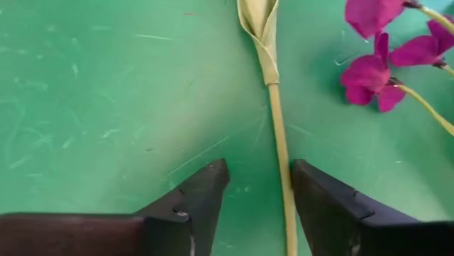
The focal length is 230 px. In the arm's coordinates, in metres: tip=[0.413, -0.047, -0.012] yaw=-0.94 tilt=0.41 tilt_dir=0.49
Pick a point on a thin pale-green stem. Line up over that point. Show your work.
Thin pale-green stem: at (279, 135)
Going straight down, the gripper lands at: (250, 170)
Error right in the image ≈ 0.012 m
Error up in the image ≈ 0.017 m
Image right, in the arm's axes = (cos(yaw), sin(yaw)) = (cos(-0.94), sin(-0.94)) = (0.590, -0.808)
Image up, in the arm's axes = (-sin(yaw), cos(yaw)) = (0.808, 0.590)
Move = error right × image right + error up × image up = 0.012 × (0.590, -0.808) + 0.017 × (0.808, 0.590) = (0.021, 0.000) m
Target = tip + move = (0.413, -0.047) + (0.021, 0.000) = (0.434, -0.047) m
Distance to move = √(0.021² + 0.000²) = 0.021 m
Already lined up (within 0.02 m)? 0.021 ≥ 0.02, so no
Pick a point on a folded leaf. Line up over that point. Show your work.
Folded leaf: at (260, 25)
Going straight down, the gripper lands at: (250, 170)
Error right in the image ≈ 0.004 m
Error up in the image ≈ 0.064 m
Image right, in the arm's axes = (cos(yaw), sin(yaw)) = (cos(-0.94), sin(-0.94)) = (0.590, -0.808)
Image up, in the arm's axes = (-sin(yaw), cos(yaw)) = (0.808, 0.590)
Move = error right × image right + error up × image up = 0.004 × (0.590, -0.808) + 0.064 × (0.808, 0.590) = (0.054, 0.035) m
Target = tip + move = (0.413, -0.047) + (0.054, 0.035) = (0.467, -0.012) m
Distance to move = √(0.054² + 0.035²) = 0.064 m
Already lined up (within 0.02 m)? 0.064 ≥ 0.02, so no
